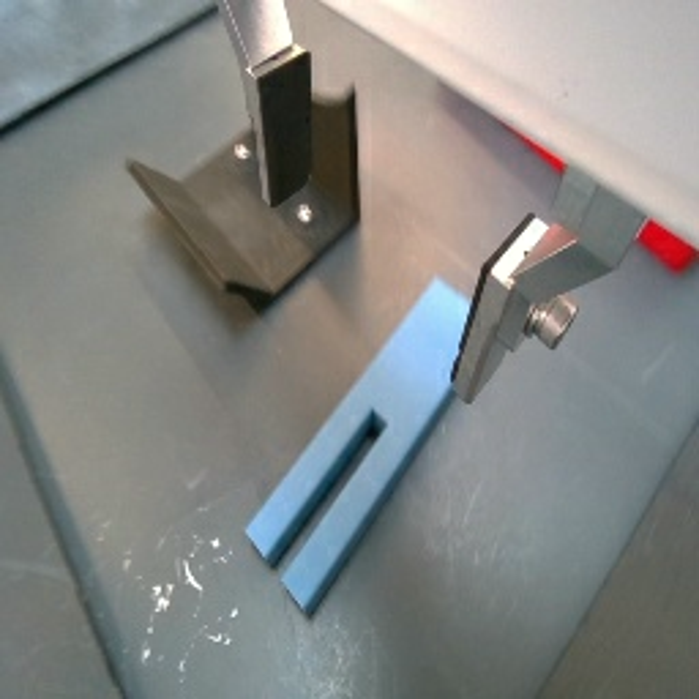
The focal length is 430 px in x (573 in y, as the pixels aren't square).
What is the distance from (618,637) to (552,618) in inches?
1.03

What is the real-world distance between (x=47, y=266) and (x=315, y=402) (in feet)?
0.708

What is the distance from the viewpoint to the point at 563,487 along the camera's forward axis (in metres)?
0.210

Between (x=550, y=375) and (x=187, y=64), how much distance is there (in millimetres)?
384

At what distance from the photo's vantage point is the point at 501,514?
0.207 m

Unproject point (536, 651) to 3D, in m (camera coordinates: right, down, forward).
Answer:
(0.083, 0.096, 0.181)

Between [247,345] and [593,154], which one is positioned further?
[247,345]

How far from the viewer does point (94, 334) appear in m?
0.273

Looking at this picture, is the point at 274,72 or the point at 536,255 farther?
the point at 274,72

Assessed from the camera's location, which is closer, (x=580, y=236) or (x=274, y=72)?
(x=580, y=236)

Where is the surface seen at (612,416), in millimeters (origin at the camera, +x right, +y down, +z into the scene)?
(144, 26, 225)

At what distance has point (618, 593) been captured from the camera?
177 mm

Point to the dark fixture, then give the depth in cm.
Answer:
(252, 219), 29.8 cm

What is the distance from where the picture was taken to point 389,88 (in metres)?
0.369

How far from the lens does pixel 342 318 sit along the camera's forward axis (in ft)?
0.869

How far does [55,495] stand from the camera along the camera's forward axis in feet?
0.745

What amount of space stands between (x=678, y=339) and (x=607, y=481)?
0.087 metres

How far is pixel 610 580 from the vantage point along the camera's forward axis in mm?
184
